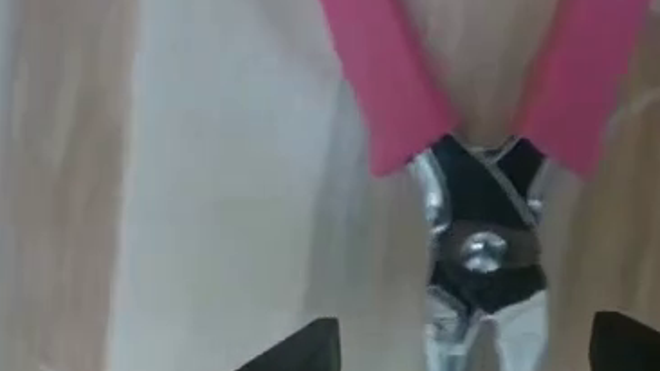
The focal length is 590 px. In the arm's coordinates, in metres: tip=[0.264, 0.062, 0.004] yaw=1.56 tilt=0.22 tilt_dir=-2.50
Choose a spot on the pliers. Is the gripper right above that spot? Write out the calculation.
Pliers: pixel (482, 251)
Spot straight below the gripper: (474, 331)
Gap right in the image ≈ 0.001 m
Gap up in the image ≈ 0.016 m
Image right, in the arm's axes = (cos(yaw), sin(yaw)) = (cos(1.56), sin(1.56)) = (0.011, 1.000)
Image up, in the arm's axes = (-sin(yaw), cos(yaw)) = (-1.000, 0.011)
Move = gap right × image right + gap up × image up = 0.001 × (0.011, 1.000) + 0.016 × (-1.000, 0.011) = (-0.016, 0.001) m
Target = tip + move = (0.264, 0.062) + (-0.016, 0.001) = (0.248, 0.063) m
Length of the move = √((-0.016)² + 0.001²) = 0.016 m
Lined up (within 0.02 m)? 0.016 < 0.02, so yes
